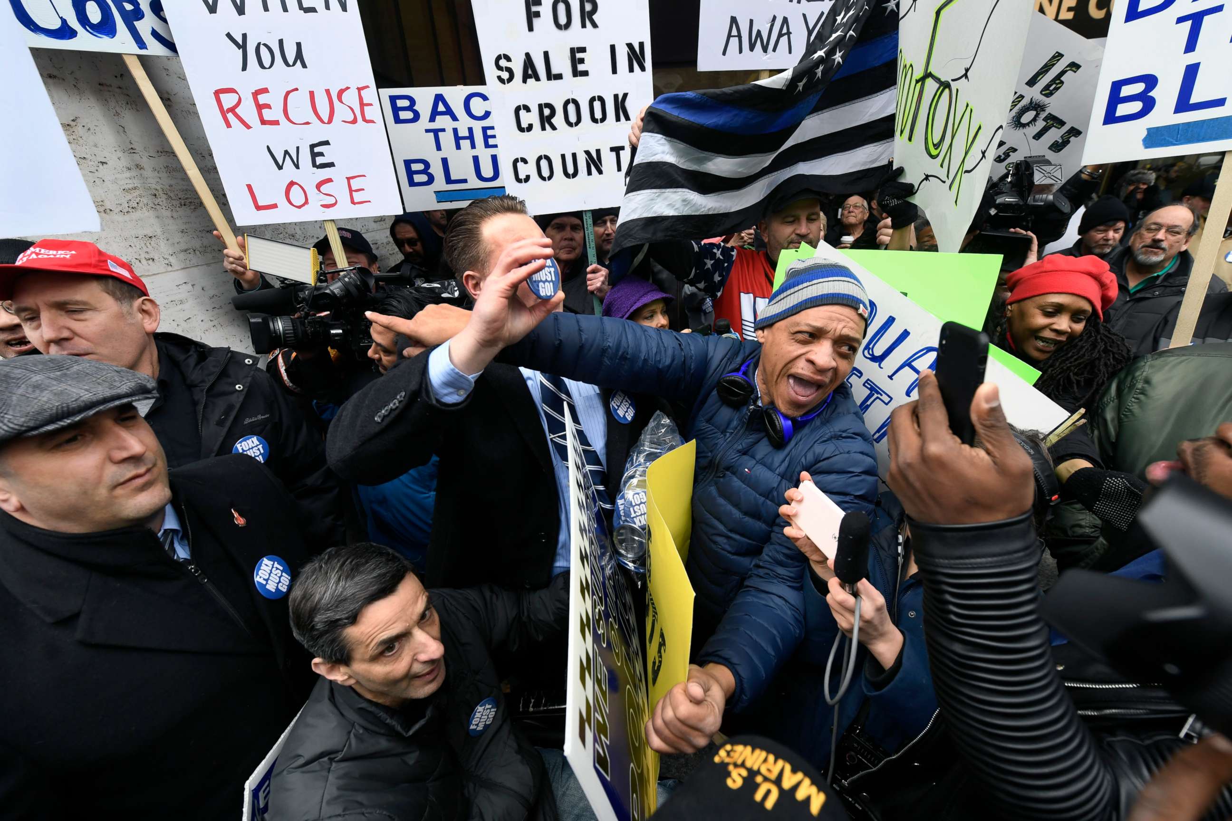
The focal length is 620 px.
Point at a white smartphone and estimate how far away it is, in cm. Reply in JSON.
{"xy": [818, 518], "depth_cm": 84.5}
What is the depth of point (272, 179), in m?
1.67
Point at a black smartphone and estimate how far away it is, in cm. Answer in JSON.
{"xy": [960, 374], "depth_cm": 59.7}
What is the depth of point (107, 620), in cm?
87.3
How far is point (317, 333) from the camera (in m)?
1.34
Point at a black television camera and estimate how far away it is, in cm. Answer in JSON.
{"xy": [312, 314], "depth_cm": 134.0}
